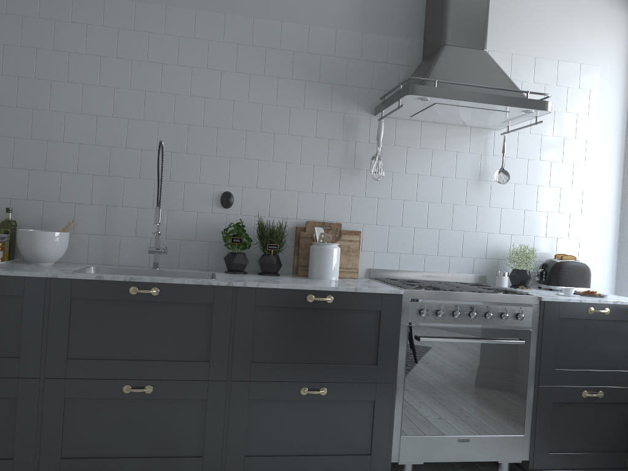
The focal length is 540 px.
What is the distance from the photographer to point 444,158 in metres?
3.44

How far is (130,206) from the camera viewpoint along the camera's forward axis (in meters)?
3.09

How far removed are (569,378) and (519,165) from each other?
4.50ft

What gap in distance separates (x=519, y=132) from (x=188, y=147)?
2.10 m

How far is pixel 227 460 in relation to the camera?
103 inches

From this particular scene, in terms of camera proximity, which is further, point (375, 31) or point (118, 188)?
point (375, 31)

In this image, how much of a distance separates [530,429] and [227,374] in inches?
65.0

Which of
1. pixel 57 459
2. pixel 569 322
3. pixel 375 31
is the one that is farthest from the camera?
pixel 375 31

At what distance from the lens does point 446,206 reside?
345 cm

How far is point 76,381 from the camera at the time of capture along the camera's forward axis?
247 centimetres

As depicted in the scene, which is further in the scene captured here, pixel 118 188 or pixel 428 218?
pixel 428 218

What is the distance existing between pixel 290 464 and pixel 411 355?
0.81m

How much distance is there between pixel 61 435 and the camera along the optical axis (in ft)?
8.08

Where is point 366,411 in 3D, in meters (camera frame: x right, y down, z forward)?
(0.26, 0.89, 2.74)

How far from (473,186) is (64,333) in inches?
98.5

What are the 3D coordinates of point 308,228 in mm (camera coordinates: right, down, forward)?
(-31, -42, 3246)

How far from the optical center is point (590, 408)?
9.79 ft

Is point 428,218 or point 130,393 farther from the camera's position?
point 428,218

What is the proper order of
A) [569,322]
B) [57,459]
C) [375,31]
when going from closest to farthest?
[57,459]
[569,322]
[375,31]

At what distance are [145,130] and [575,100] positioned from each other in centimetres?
276

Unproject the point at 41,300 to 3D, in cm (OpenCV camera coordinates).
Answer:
(-122, 29, 244)

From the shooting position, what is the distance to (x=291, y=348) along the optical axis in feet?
8.75

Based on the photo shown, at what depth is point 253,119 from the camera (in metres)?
3.21
